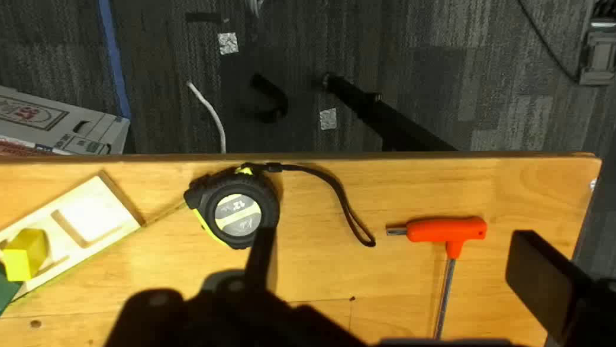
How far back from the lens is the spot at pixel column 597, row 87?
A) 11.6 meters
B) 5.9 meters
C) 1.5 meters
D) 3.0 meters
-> C
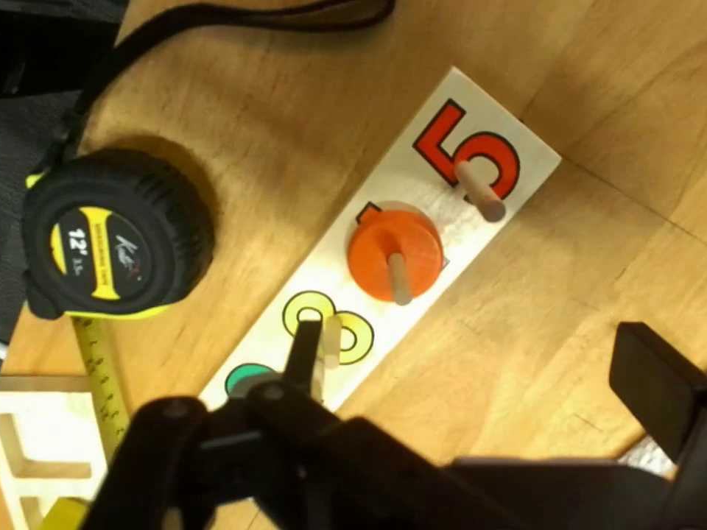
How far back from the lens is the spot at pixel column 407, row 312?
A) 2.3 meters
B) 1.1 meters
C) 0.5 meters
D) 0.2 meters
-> D
